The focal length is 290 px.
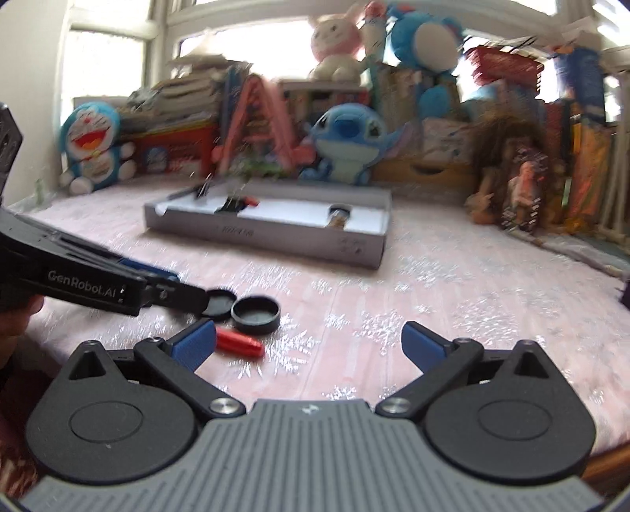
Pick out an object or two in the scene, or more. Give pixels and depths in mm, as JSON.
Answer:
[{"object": "black cap", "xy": [256, 314], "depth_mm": 200}]

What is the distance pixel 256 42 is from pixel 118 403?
1015 millimetres

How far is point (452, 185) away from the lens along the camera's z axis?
591mm

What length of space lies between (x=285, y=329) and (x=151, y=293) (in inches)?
3.67

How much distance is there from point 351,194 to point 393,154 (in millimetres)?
166

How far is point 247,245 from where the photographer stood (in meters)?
0.312

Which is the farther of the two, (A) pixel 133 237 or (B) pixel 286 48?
(B) pixel 286 48

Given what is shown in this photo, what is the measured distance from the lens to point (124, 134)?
66.2cm

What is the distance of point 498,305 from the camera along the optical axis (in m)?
0.224

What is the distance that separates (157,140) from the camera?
26.74 inches

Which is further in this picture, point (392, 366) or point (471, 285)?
point (471, 285)

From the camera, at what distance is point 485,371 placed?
7.7 cm

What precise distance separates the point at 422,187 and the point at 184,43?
0.981 m

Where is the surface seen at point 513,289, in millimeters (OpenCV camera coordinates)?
(209, 40, 250)

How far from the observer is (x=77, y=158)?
554 mm

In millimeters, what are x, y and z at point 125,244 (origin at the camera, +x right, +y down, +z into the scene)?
(-227, -7, 306)

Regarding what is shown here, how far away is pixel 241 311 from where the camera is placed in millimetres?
199
